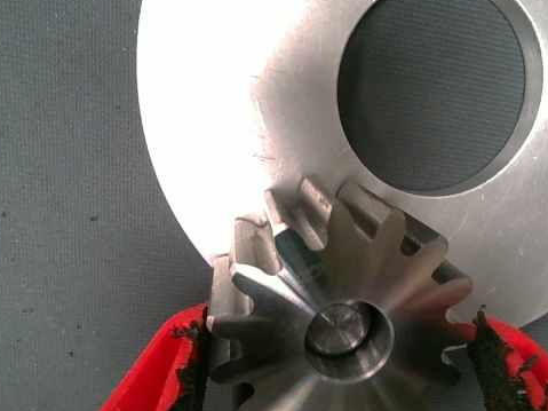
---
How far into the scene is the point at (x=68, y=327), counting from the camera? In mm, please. Depth: 116 millimeters.
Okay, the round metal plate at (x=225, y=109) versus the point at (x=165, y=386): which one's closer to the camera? It's the point at (x=165, y=386).
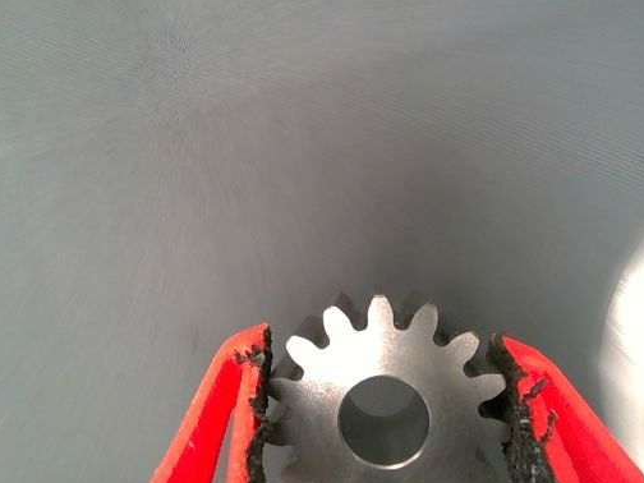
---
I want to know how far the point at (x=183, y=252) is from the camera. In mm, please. I'd estimate 160 millimeters.
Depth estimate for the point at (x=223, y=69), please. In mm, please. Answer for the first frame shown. I'd estimate 97 millimeters.
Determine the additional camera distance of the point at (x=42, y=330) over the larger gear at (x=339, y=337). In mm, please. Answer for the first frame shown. The point at (x=42, y=330) is 33 millimeters farther back.
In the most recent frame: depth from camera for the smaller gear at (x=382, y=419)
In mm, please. That's 92 millimeters.
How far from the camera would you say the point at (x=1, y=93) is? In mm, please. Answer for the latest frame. I'd say 157 millimeters.
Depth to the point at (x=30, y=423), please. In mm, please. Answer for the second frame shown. About 163 millimeters from the camera.
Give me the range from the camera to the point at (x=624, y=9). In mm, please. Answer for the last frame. Roughly 152 millimeters from the viewpoint.
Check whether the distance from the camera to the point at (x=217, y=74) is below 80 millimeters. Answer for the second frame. No.
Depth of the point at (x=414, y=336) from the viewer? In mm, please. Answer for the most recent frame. It's roughly 81 millimeters from the lens.
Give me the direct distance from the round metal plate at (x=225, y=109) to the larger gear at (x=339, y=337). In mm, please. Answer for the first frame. Roughly 54 millimeters.
